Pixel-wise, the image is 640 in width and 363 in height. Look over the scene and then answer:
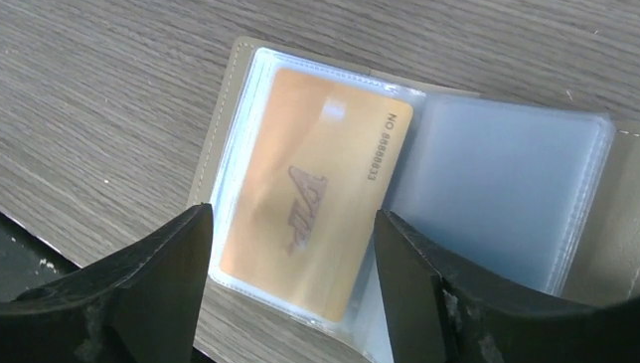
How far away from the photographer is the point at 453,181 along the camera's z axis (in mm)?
133

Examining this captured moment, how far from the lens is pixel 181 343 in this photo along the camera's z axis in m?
0.116

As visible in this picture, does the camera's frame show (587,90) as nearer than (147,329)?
No

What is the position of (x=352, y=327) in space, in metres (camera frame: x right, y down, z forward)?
(0.012, 0.054, 0.160)

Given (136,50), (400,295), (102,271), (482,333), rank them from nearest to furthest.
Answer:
(482,333) < (102,271) < (400,295) < (136,50)

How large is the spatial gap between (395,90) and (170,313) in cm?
10.4

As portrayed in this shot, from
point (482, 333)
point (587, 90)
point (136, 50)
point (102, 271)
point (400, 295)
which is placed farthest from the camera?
point (136, 50)

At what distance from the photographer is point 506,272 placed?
12.0cm

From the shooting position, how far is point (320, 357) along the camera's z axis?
17.6 centimetres

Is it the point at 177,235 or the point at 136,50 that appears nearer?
the point at 177,235

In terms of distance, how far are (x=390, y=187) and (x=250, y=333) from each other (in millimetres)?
89

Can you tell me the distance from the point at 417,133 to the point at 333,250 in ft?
0.170

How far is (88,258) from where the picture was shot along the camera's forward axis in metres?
0.208

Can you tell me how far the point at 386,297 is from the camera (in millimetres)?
133

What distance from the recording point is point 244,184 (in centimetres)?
17.1

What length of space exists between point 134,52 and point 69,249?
0.104 meters

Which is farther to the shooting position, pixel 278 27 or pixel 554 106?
pixel 278 27

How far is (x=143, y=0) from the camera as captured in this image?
19.2 centimetres

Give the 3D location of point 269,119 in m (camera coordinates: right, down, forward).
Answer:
(-0.020, -0.024, 0.166)

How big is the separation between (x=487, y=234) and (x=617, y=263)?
0.182ft

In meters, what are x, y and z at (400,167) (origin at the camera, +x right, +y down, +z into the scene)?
(0.028, -0.005, 0.151)

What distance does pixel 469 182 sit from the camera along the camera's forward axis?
129 millimetres

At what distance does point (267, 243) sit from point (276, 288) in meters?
0.018
